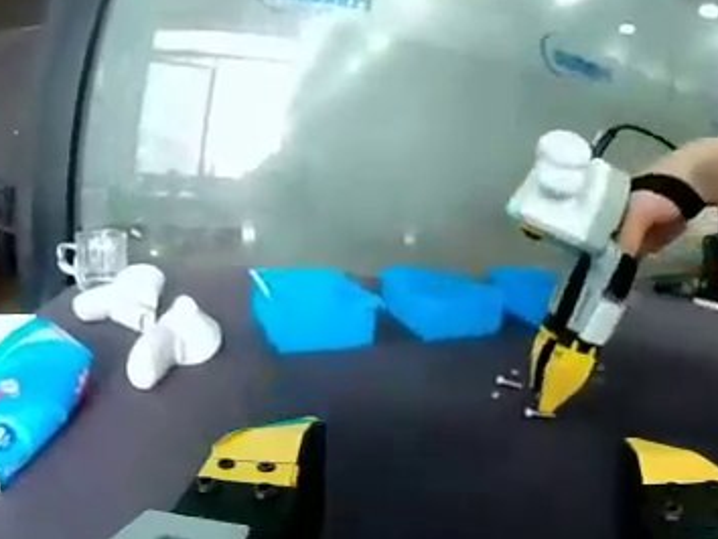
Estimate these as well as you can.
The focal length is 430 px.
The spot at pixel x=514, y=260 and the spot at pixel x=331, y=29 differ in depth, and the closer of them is the spot at pixel x=331, y=29.
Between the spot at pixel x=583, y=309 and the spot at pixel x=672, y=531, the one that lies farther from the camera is the spot at pixel x=583, y=309.
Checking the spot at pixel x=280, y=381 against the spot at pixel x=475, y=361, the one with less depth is the spot at pixel x=280, y=381.
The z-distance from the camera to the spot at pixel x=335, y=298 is 551 millimetres.
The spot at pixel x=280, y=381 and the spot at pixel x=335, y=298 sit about 200 millimetres from each other.
